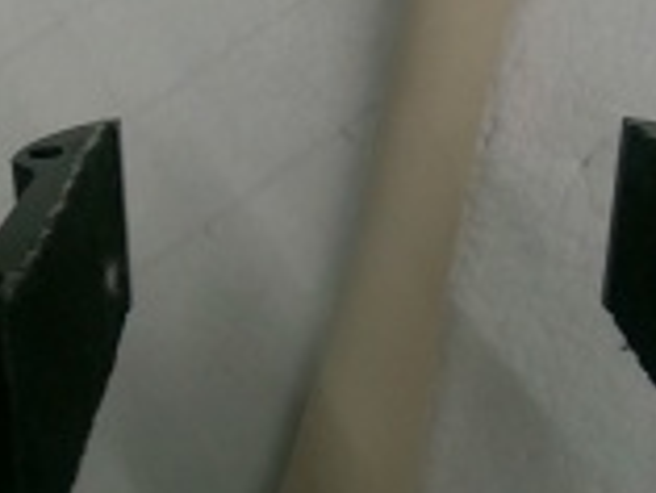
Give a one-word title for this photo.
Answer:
Gripper
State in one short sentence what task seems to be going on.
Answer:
A gripper seems to be lining up to grasp a long tan object.
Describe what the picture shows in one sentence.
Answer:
Two dark gripper fingers are open on either side of a long, smooth, tan strip-like object over a pale grey surface.
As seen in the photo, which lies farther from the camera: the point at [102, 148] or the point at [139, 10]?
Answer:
The point at [139, 10].
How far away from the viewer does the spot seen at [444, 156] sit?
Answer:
~125 mm.
